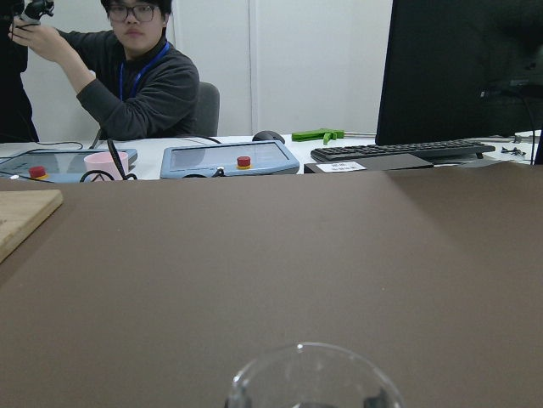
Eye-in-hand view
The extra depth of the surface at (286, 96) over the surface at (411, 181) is 1.879 meters.
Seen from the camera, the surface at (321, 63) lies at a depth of 2.366 meters.
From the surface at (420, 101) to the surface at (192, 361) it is 0.503 meters.
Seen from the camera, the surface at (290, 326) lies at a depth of 0.268 meters.
